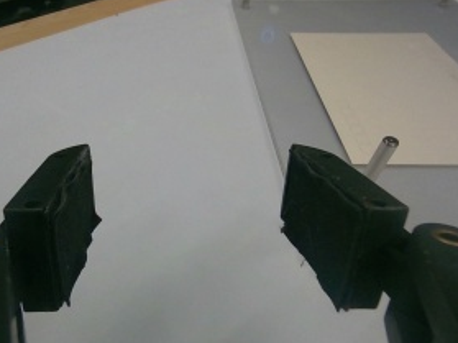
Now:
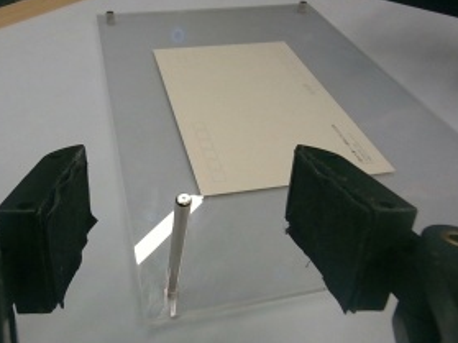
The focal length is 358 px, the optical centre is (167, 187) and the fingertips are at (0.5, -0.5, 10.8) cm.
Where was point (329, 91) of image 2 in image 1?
out of view
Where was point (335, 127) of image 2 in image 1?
out of view
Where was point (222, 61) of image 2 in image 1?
[362, 48]
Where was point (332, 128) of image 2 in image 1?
out of view
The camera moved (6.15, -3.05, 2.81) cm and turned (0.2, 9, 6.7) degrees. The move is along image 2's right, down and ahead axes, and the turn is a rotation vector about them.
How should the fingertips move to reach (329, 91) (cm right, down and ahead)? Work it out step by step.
Same point in image 1: out of view, so can't triangulate
Estimated depth ~ 30.4 cm
Right of the camera ~ 13.8 cm
Down from the camera ~ -8.3 cm
From the fingertips = (right, down, depth) - fingertips = (13.8, -8.3, 30.4) - (0.5, -0.5, 10.8) = (13.3, -7.8, 19.6) cm
If I closed now, would that point be between the fingertips? no
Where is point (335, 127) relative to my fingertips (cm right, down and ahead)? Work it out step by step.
Same point in image 1: out of view, so can't triangulate
Estimated depth ~ 27.0 cm
Right of the camera = (x - centre x) * depth / focal length = (335 - 167) * 27.0 / 358 = 12.7 cm
Down from the camera = (y - centre y) * depth / focal length = (127 - 187) * 27.0 / 358 = -4.5 cm
From the fingertips = (right, down, depth) - fingertips = (12.7, -4.5, 27.0) - (0.5, -0.5, 10.8) = (12.2, -4.0, 16.2) cm
If I closed now, would that point be between the fingertips? no
